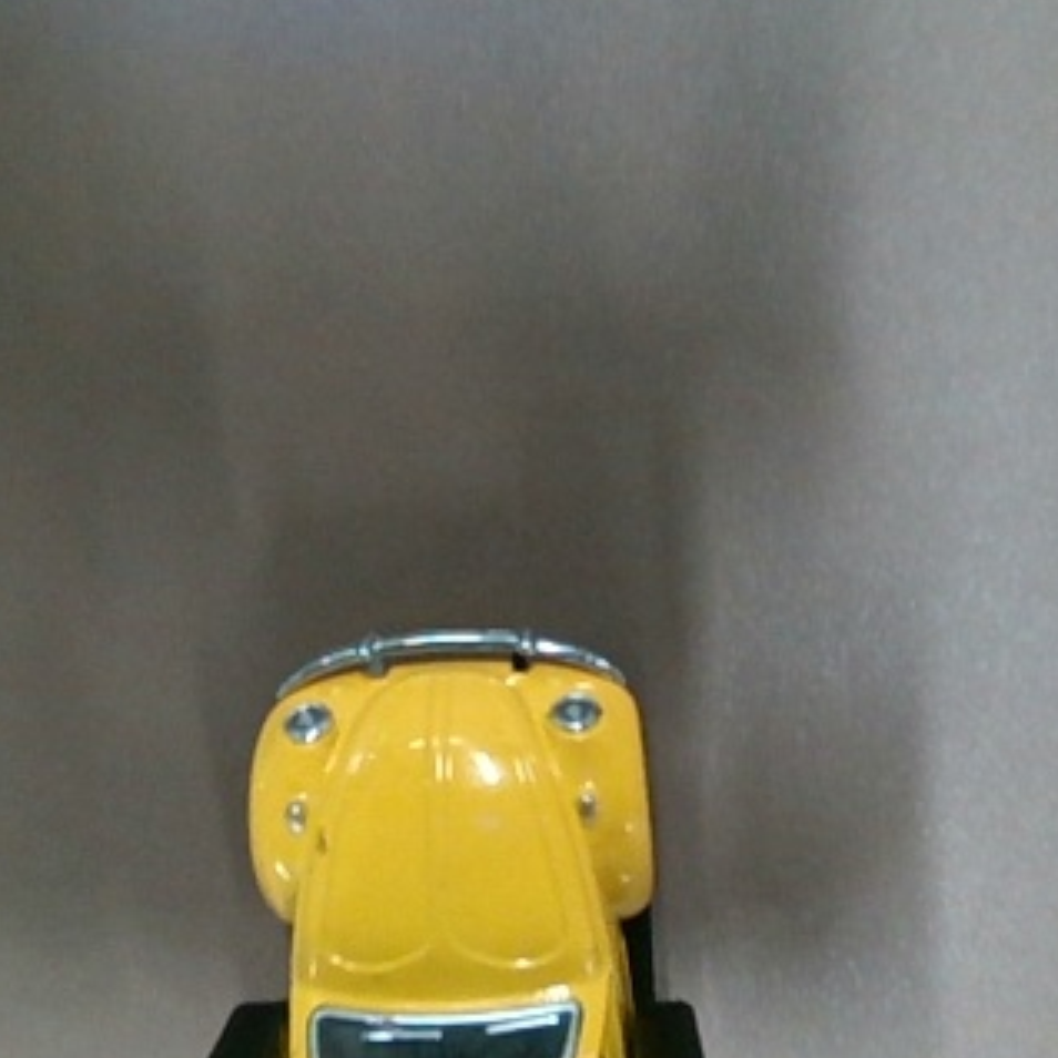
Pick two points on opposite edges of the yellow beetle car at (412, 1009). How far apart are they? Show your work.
Physical size ≈ 3.6 cm
Edge pixels: (291, 1009), (630, 1009)
Size in the image = 630 - 291 = 339 px
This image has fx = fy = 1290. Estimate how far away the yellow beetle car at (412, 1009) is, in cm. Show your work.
Depth = focal length * physical size / size in the image = 1290 * 3.6 / 339 = 13.7 cm
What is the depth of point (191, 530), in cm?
16.2
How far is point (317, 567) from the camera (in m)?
0.162
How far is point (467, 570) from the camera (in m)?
0.161
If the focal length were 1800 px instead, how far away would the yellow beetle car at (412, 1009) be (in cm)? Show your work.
Depth = focal length * physical size / size in the image = 1800 * 3.6 / 339 = 19.1 cm
